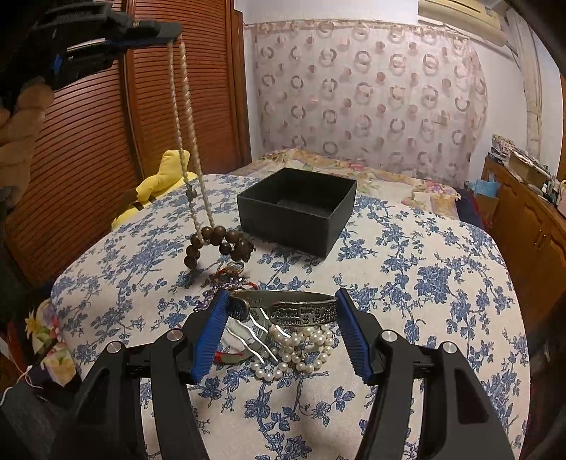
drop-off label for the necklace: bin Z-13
depth of the spot at pixel (139, 267)
Roughly is fine. Say it as you would aloud.
Answer:
twenty-five centimetres
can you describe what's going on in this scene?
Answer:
a table covered with a blue and white floral cloth has an open black box and a pile of jewelry on it. black gripper jaws in front are holding a dark ornate band, while another gripper on the left dangles a beaded necklace. behind the table there's a patterned curtain, with wooden furniture on both sides of the room.
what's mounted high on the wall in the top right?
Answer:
an air conditioner
Roughly how far is the spot at pixel (379, 281) from the spot at pixel (139, 267) in the actual scene? Roughly is fine. Say it as you would aloud.
Answer:
thirty-one centimetres
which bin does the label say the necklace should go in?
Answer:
bin Z-13
How far from the spot at pixel (373, 103) is the blue-flowered cloth near (424, 283)? Roughly is fine. Say it as you would aloud.
Answer:
one hundred ninety-six centimetres
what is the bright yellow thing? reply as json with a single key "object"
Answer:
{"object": "plush toy"}
closer to camera: the blue-flowered cloth near (424, 283) or the spot at pixel (110, 148)?
Answer:
the blue-flowered cloth near (424, 283)
